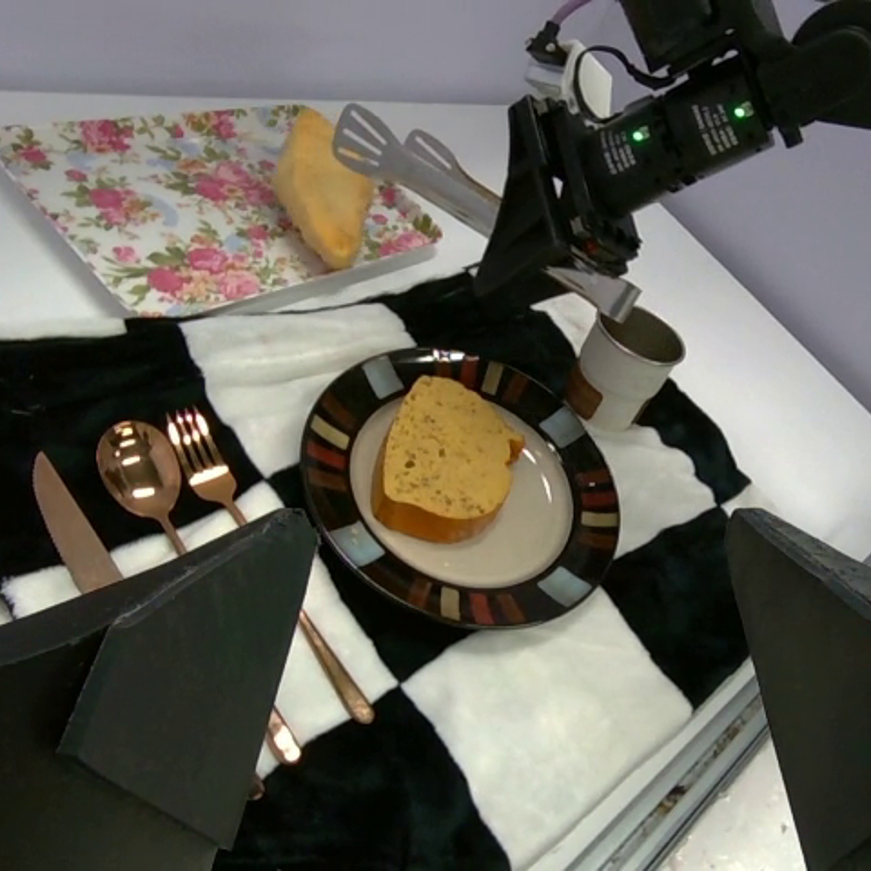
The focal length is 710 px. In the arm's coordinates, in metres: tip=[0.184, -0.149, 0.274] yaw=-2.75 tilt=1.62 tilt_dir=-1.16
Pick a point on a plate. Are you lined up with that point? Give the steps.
Plate: pixel (545, 552)
Spot straight below the gripper: (305, 824)
Offset right in the image ≈ 0.119 m
Offset up in the image ≈ 0.179 m
Image right, in the arm's axes = (cos(yaw), sin(yaw)) = (cos(-2.75), sin(-2.75)) = (-0.924, -0.382)
Image up, in the arm's axes = (-sin(yaw), cos(yaw)) = (0.382, -0.924)
Move = offset right × image right + offset up × image up = 0.119 × (-0.924, -0.382) + 0.179 × (0.382, -0.924) = (-0.042, -0.211) m
New position = tip + move = (0.184, -0.149) + (-0.042, -0.211) = (0.142, -0.360) m
Distance to move = √((-0.042)² + (-0.211)²) = 0.215 m
Lined up (within 0.02 m)? 0.215 ≥ 0.02, so no
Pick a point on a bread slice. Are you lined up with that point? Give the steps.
Bread slice: pixel (449, 454)
Spot straight below the gripper: (305, 824)
Offset right in the image ≈ 0.041 m
Offset up in the image ≈ 0.219 m
Image right, in the arm's axes = (cos(yaw), sin(yaw)) = (cos(-2.75), sin(-2.75)) = (-0.924, -0.382)
Image up, in the arm's axes = (-sin(yaw), cos(yaw)) = (0.382, -0.924)
Move = offset right × image right + offset up × image up = 0.041 × (-0.924, -0.382) + 0.219 × (0.382, -0.924) = (0.046, -0.218) m
New position = tip + move = (0.184, -0.149) + (0.046, -0.218) = (0.230, -0.367) m
Distance to move = √(0.046² + (-0.218)²) = 0.223 m
Lined up (within 0.02 m)? 0.223 ≥ 0.02, so no
